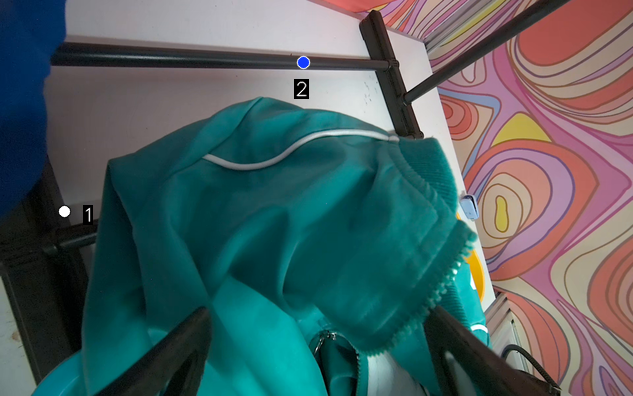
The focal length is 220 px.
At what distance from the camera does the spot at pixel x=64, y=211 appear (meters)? 0.202 metres
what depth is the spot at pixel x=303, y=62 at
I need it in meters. 0.355 metres
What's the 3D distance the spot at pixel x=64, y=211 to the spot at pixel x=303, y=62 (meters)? 0.336 metres
